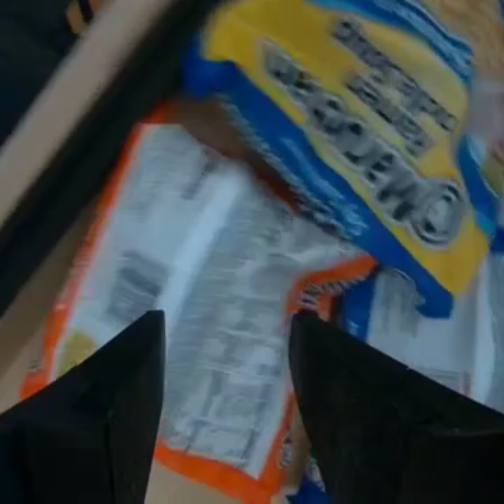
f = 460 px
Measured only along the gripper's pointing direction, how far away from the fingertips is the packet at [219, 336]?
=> 3.8 centimeters
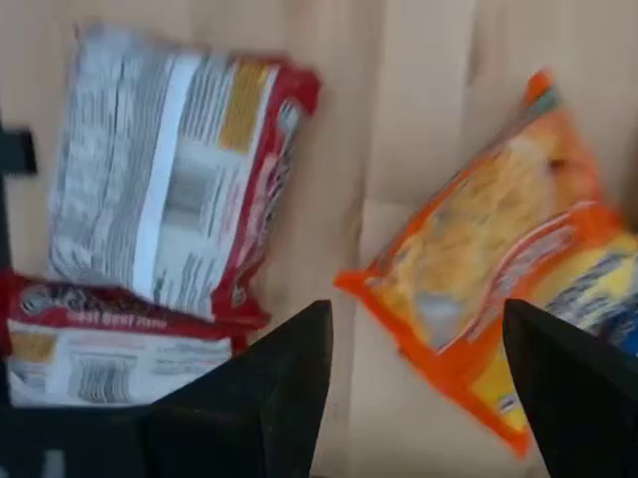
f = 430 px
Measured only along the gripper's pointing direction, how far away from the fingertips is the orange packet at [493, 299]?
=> 7.4 centimeters
